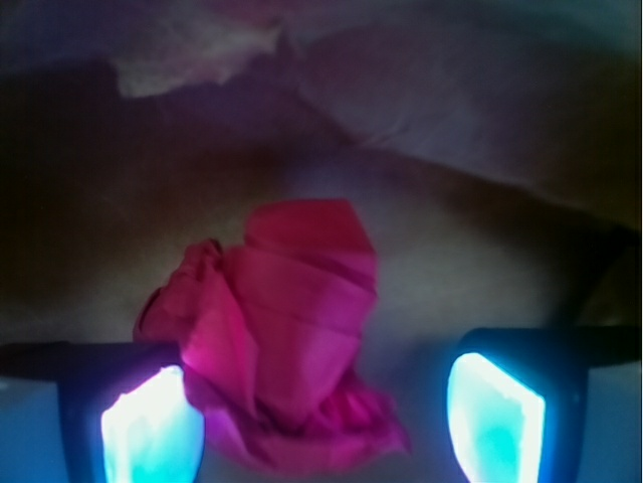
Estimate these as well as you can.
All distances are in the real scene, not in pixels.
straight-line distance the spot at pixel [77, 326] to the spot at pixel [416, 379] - 10.1 cm
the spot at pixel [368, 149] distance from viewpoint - 9.5 cm
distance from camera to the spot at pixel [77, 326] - 9.2 cm
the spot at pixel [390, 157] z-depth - 9.5 cm
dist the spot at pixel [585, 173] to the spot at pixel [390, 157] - 6.1 cm
